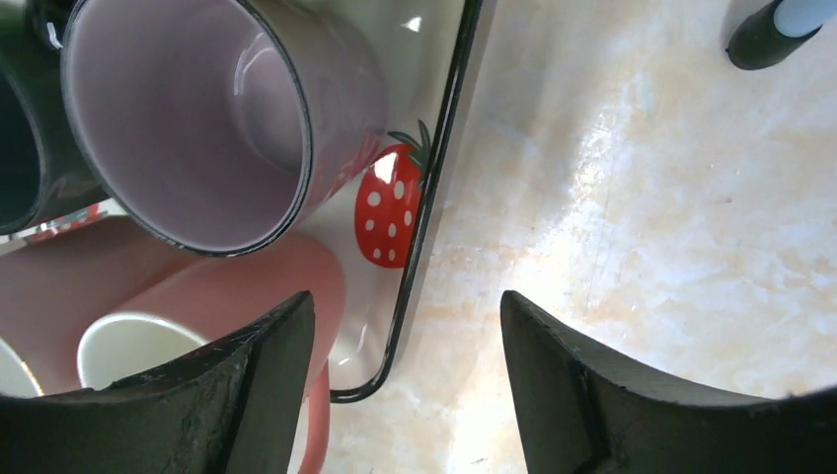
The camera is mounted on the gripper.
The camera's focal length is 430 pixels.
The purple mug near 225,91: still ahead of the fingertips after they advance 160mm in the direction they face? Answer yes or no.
no
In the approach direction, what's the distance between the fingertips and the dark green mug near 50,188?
approximately 36mm
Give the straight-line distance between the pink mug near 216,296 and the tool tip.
approximately 74mm
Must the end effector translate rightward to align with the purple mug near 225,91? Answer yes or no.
no
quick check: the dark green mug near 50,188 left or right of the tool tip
left
